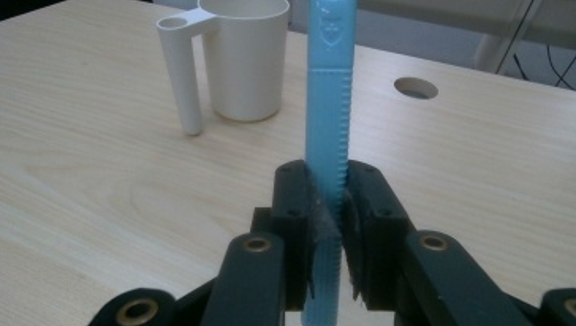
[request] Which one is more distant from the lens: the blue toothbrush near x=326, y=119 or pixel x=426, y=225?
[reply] pixel x=426, y=225
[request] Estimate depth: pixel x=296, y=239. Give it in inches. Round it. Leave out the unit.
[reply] 3
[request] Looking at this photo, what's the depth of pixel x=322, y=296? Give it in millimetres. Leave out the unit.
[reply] 93
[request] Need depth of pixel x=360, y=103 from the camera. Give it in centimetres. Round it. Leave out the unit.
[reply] 36
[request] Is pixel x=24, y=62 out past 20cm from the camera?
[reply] Yes
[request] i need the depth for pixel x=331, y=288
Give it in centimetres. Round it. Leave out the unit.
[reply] 9
